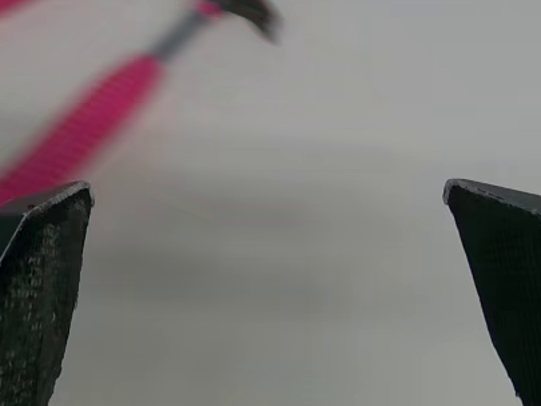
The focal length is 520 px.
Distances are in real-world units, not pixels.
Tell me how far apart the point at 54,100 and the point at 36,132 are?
1.7 cm

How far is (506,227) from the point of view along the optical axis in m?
0.09

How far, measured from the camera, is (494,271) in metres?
0.09

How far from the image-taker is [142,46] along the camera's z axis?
9.30 inches

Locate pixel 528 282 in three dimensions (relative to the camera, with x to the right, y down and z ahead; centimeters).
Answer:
(3.7, 1.1, 8.0)

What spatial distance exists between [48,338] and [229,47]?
0.20 m

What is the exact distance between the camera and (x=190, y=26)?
24.9 centimetres

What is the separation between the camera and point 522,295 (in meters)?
0.08

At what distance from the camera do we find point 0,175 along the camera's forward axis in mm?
188

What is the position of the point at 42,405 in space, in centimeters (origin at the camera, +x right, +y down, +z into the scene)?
(-3.2, 2.8, 7.3)

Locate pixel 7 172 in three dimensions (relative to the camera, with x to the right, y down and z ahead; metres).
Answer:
(-0.100, -0.011, 0.189)

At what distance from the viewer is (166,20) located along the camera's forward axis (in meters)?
0.25

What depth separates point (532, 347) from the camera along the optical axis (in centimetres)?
8.0

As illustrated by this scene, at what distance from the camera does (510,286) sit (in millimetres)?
85

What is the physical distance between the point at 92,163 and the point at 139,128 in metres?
0.02
